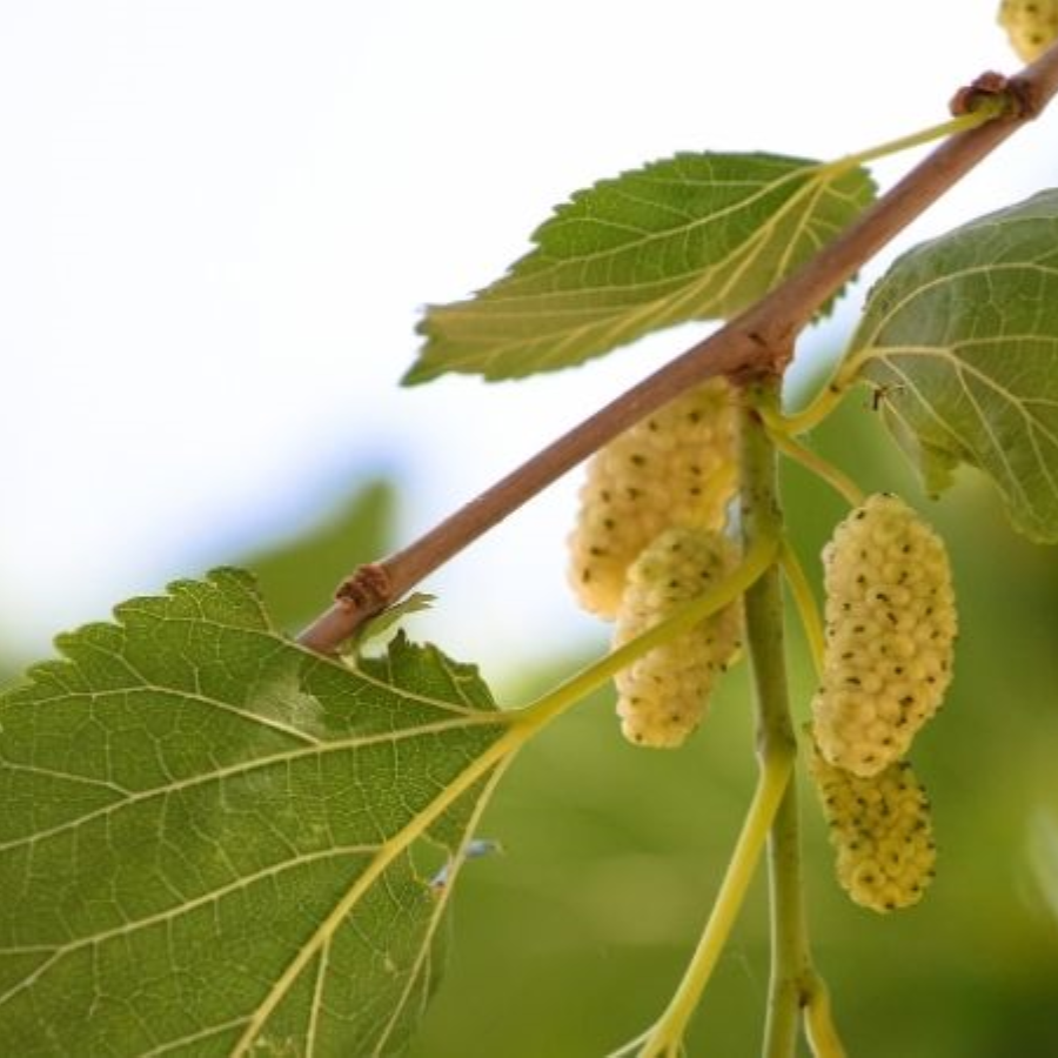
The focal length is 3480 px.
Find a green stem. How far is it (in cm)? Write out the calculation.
Location: (921, 136)
Opposite edges: (829, 168), (1004, 107)
Apparent size = sqrt((1004 - 829)^2 + (168 - 107)^2) = 185 px
Actual size ≈ 1.4 cm
Distance = focal length * actual size / apparent size = 3480 * 1.4 / 185 = 26.3 cm
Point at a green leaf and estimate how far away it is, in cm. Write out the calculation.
Location: (647, 261)
Opposite edges: (404, 380), (861, 168)
Apparent size = sqrt((861 - 404)^2 + (380 - 168)^2) = 504 px
Actual size ≈ 4.1 cm
Distance = focal length * actual size / apparent size = 3480 * 4.1 / 504 = 28.3 cm
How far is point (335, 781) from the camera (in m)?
0.266
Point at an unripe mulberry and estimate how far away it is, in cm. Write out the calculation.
Location: (883, 636)
Opposite edges: (869, 772), (897, 497)
Apparent size = sqrt((897 - 869)^2 + (772 - 497)^2) = 276 px
Actual size ≈ 2.1 cm
Distance = focal length * actual size / apparent size = 3480 * 2.1 / 276 = 26.5 cm
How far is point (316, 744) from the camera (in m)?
0.265
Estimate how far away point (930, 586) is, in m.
0.270
